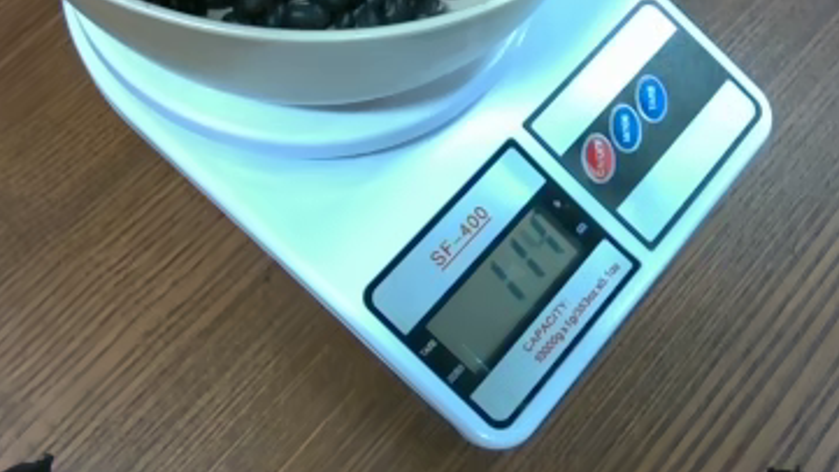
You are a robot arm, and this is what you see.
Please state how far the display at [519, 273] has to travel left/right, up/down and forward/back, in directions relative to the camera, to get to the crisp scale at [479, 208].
1.2 cm left, 1.9 cm up and 0.1 cm forward
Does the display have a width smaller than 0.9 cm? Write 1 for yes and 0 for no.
0
